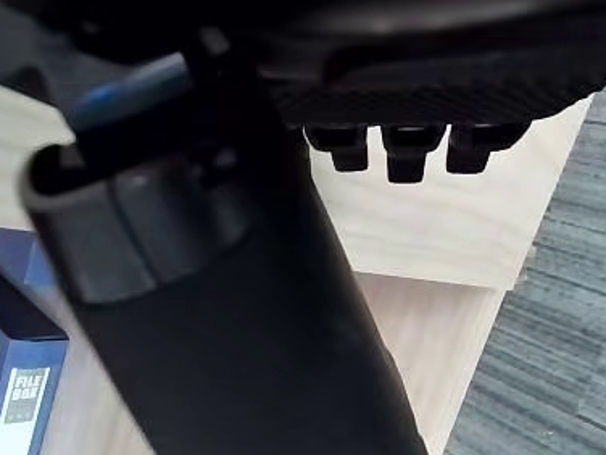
Estimate how far from the lens the surface at (327, 121) is. Report lengths in centimeters.
Answer: 7.1
closer to camera: the surface at (116, 426) or the surface at (297, 118)?
Answer: surface at (297, 118)
From the camera, how far is the surface at (482, 434)? Report lengths in centimeters.
Answer: 59.7
What distance separates the surface at (284, 116) from the surface at (327, 121)? Report lengths in centimeters.
Answer: 0.7
How far does the camera sit from the surface at (447, 113)? Report lengths in centimeters.
Answer: 7.0
